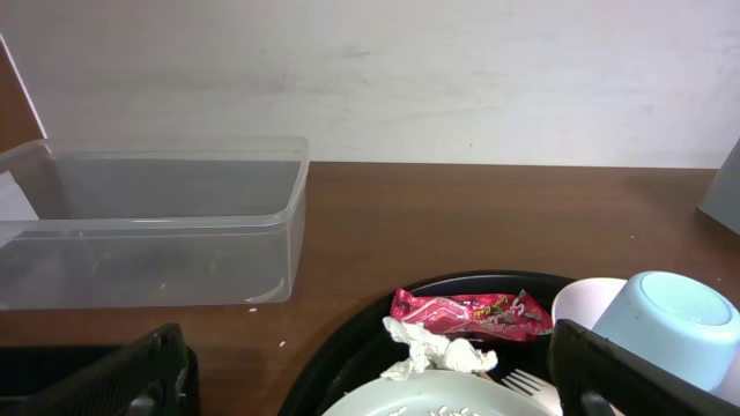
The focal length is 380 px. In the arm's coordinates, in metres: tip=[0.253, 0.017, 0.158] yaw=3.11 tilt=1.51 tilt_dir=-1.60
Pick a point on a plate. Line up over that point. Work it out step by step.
Plate: pixel (435, 388)
Going straight down, the gripper lands: below the picture
Error right in the picture ≈ 0.045 m
Error up in the picture ≈ 0.091 m
Picture right, in the arm's axes = (cos(yaw), sin(yaw)) = (cos(3.11), sin(3.11)) = (-1.000, 0.032)
Picture up, in the arm's axes = (-sin(yaw), cos(yaw)) = (-0.032, -1.000)
Move = error right * picture right + error up * picture up = 0.045 * (-1.000, 0.032) + 0.091 * (-0.032, -1.000) = (-0.048, -0.090) m
Target = tip + move = (0.253, 0.017) + (-0.048, -0.090) = (0.205, -0.073) m
Length of the move = sqrt((-0.048)^2 + (-0.090)^2) = 0.102 m
Lined up to begin with (within 0.02 m)? 0.102 >= 0.02, so no
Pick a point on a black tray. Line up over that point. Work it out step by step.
Black tray: pixel (359, 351)
Going straight down, the gripper lands: below the picture
Error right in the picture ≈ -0.007 m
Error up in the picture ≈ 0.132 m
Picture right, in the arm's axes = (cos(yaw), sin(yaw)) = (cos(3.11), sin(3.11)) = (-1.000, 0.032)
Picture up, in the arm's axes = (-sin(yaw), cos(yaw)) = (-0.032, -1.000)
Move = error right * picture right + error up * picture up = -0.007 * (-1.000, 0.032) + 0.132 * (-0.032, -1.000) = (0.003, -0.132) m
Target = tip + move = (0.253, 0.017) + (0.003, -0.132) = (0.256, -0.115) m
Length of the move = sqrt(0.003^2 + (-0.132)^2) = 0.132 m
Lined up to begin with (within 0.02 m)? 0.132 >= 0.02, so no
